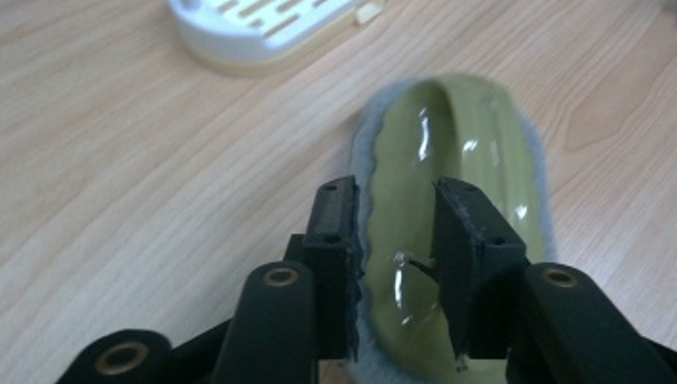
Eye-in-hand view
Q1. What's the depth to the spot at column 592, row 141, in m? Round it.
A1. Maybe 0.20 m.

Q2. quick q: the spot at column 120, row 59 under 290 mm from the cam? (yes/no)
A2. Yes

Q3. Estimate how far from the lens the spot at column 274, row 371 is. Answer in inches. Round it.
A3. Around 2 in.

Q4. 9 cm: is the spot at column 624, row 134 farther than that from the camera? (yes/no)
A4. Yes

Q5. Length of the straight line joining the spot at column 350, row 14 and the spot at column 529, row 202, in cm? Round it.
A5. 14 cm

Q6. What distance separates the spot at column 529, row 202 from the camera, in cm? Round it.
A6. Somewhere near 14 cm.

